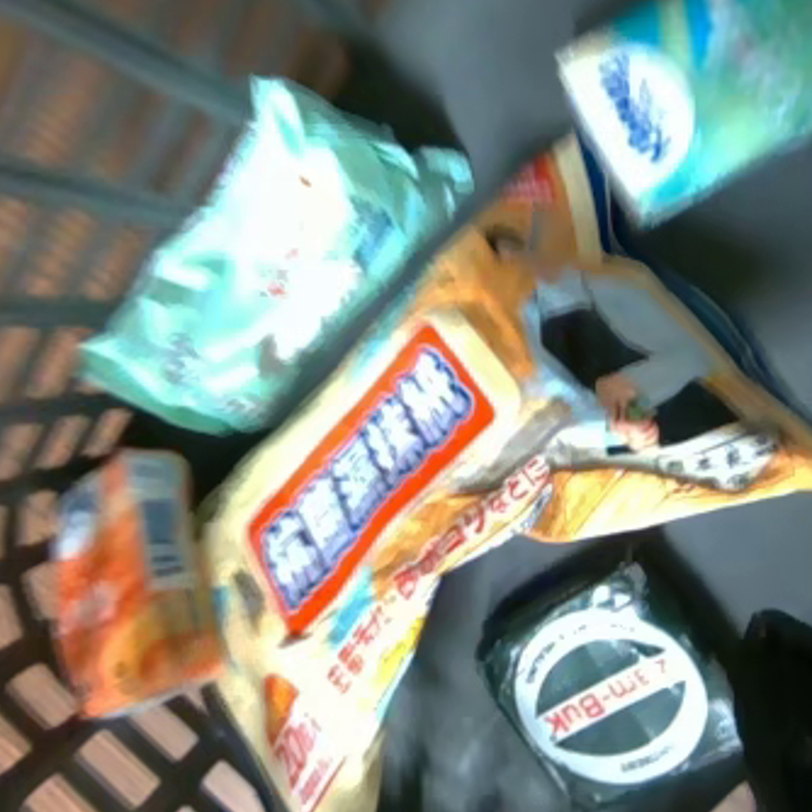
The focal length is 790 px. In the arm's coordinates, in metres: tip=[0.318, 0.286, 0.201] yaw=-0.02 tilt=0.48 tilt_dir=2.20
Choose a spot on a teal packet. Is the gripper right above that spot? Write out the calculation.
Teal packet: pixel (762, 47)
Where the gripper would land: (455, 496)
Offset right in the image ≈ 0.068 m
Offset up in the image ≈ 0.110 m
Image right, in the arm's axes = (cos(yaw), sin(yaw)) = (cos(-0.02), sin(-0.02)) = (1.000, -0.020)
Image up, in the arm's axes = (-sin(yaw), cos(yaw)) = (0.020, 1.000)
Move = offset right * image right + offset up * image up = 0.068 * (1.000, -0.020) + 0.110 * (0.020, 1.000) = (0.070, 0.109) m
New position = tip + move = (0.318, 0.286) + (0.070, 0.109) = (0.388, 0.395) m
Distance to move = sqrt(0.070^2 + 0.109^2) = 0.130 m
Lined up (within 0.02 m)? 0.130 >= 0.02, so no
